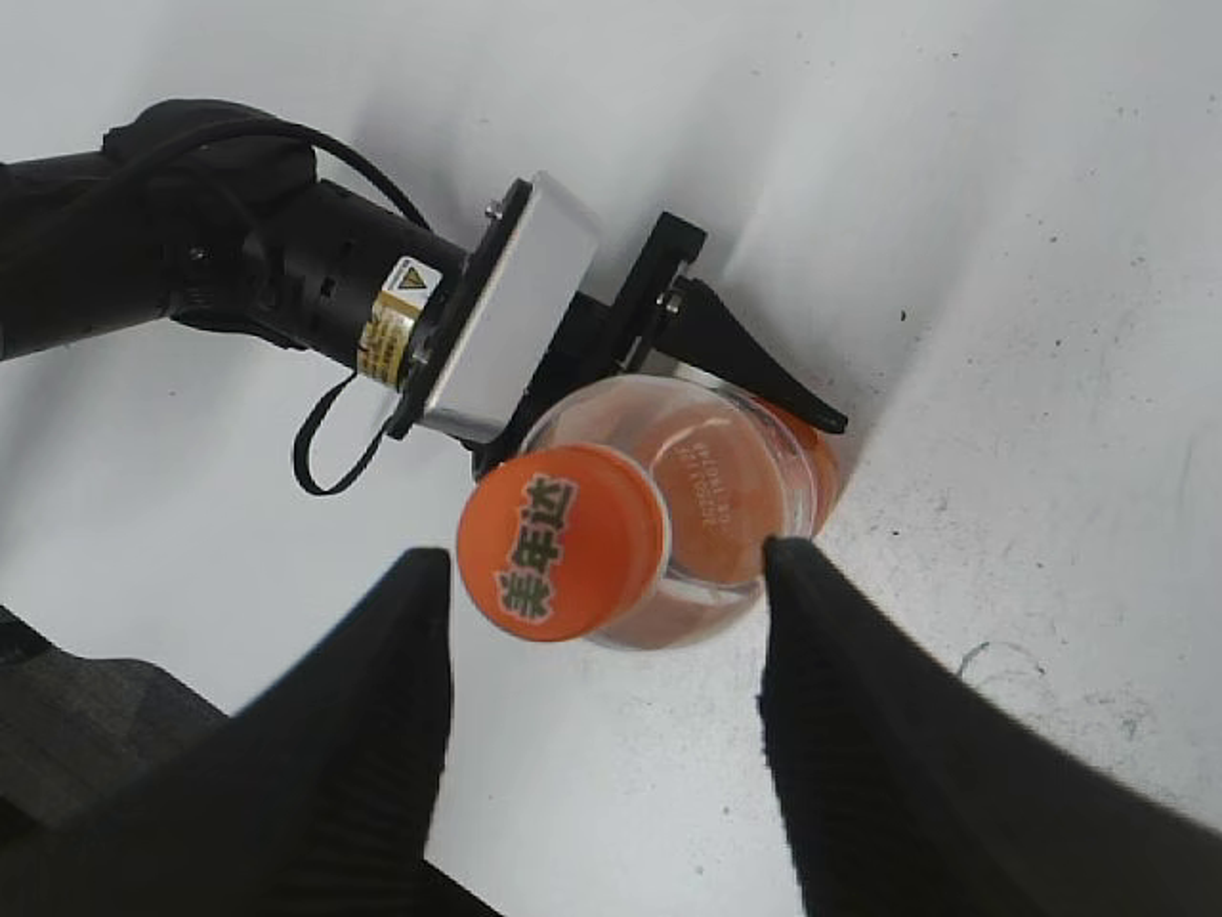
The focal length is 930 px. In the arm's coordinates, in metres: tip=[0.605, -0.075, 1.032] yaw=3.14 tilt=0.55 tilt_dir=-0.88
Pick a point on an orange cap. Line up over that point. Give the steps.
Orange cap: pixel (566, 526)
Where the gripper would land: (654, 591)
Error right in the image ~ -0.010 m
Error up in the image ~ 0.010 m
Image right, in the arm's axes = (cos(yaw), sin(yaw)) = (cos(3.14), sin(3.14)) = (-1.000, 0.002)
Image up, in the arm's axes = (-sin(yaw), cos(yaw)) = (-0.002, -1.000)
Move = error right * image right + error up * image up = -0.010 * (-1.000, 0.002) + 0.010 * (-0.002, -1.000) = (0.010, -0.010) m
Target = tip + move = (0.605, -0.075) + (0.010, -0.010) = (0.615, -0.085) m
Length of the move = sqrt(0.010**2 + (-0.010)**2) = 0.014 m
Already lined up (within 0.02 m)? 0.014 < 0.02, so yes
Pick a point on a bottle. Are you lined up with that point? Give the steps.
Bottle: pixel (621, 533)
Where the gripper would land: (654, 591)
Error right in the image ~ -0.003 m
Error up in the image ~ 0.009 m
Image right, in the arm's axes = (cos(yaw), sin(yaw)) = (cos(3.14), sin(3.14)) = (-1.000, 0.002)
Image up, in the arm's axes = (-sin(yaw), cos(yaw)) = (-0.002, -1.000)
Move = error right * image right + error up * image up = -0.003 * (-1.000, 0.002) + 0.009 * (-0.002, -1.000) = (0.003, -0.009) m
Target = tip + move = (0.605, -0.075) + (0.003, -0.009) = (0.608, -0.084) m
Length of the move = sqrt(0.003**2 + (-0.009)**2) = 0.009 m
Lined up (within 0.02 m)? 0.009 < 0.02, so yes
